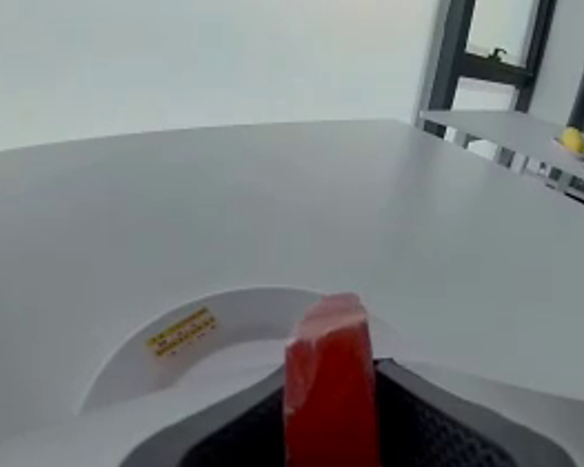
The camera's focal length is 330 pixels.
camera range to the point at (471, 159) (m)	0.469
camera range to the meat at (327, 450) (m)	0.072
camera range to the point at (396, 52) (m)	1.040
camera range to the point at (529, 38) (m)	1.378
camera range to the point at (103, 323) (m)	0.185
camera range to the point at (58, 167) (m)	0.333
